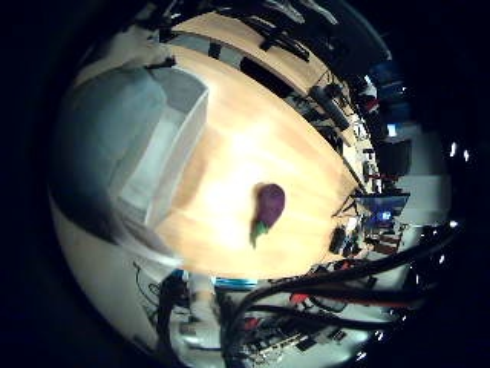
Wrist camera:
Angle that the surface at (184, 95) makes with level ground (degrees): 85
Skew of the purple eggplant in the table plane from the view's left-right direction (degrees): 84
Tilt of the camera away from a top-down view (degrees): 19
